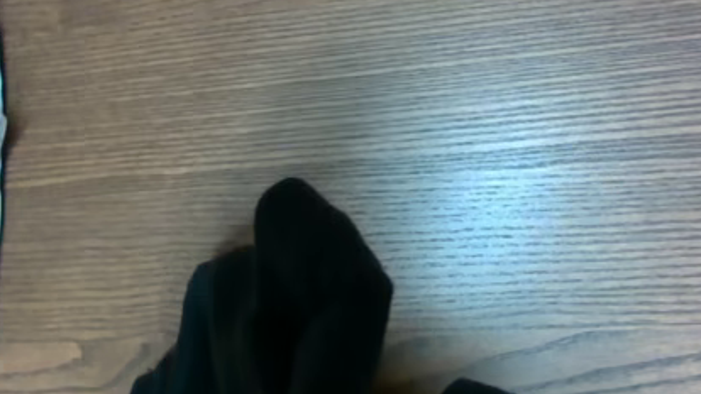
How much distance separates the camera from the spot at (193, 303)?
In this image, the depth of the spot at (193, 303) is roughly 10.6 in.
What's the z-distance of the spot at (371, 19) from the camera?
The estimated depth of the spot at (371, 19) from the camera is 11.3 in.
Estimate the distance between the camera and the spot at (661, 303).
Seen from the camera, the spot at (661, 303) lies at a depth of 10.8 in.
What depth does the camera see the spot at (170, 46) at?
The spot at (170, 46) is at a depth of 11.4 in.
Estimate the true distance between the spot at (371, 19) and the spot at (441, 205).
The real-world distance between the spot at (371, 19) and the spot at (441, 205) is approximately 4.0 in.
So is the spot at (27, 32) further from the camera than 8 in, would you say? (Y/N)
Y
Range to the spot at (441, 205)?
The range from the camera to the spot at (441, 205) is 11.0 in.
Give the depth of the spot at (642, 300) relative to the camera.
In this image, the depth of the spot at (642, 300) is roughly 10.8 in.
